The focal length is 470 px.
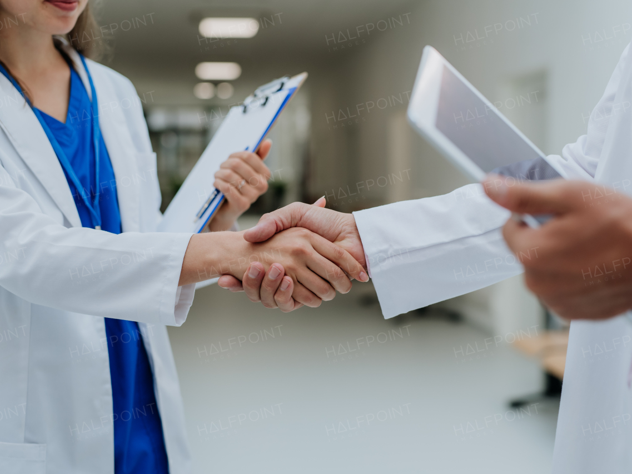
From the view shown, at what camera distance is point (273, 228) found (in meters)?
1.04

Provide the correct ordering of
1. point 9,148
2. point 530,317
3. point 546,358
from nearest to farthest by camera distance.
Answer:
point 9,148
point 546,358
point 530,317

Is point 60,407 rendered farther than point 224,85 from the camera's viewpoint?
No

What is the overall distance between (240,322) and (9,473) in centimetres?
374

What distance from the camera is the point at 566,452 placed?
0.73 metres

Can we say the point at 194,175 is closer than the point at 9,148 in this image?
No

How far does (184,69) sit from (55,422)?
944 cm

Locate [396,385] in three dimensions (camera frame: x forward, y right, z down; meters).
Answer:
(3.10, 0.53, 0.98)

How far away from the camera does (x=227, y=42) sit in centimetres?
762

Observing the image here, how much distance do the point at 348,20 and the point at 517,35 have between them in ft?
10.2

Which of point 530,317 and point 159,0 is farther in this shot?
point 159,0

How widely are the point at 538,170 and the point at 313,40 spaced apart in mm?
7303

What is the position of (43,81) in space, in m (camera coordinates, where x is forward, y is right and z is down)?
(1.04, -0.60, -0.34)

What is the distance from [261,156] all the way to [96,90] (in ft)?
1.37

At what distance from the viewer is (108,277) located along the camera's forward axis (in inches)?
32.3

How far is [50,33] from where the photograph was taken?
985 mm

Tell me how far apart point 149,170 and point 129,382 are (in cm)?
49

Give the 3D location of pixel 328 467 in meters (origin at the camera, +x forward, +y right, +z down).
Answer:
(2.35, 0.06, 1.16)

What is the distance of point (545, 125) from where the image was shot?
11.2ft

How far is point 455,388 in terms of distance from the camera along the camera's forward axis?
3032mm

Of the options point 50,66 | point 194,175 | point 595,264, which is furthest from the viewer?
point 194,175

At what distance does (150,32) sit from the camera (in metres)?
6.80

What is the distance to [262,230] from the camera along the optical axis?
1006 millimetres
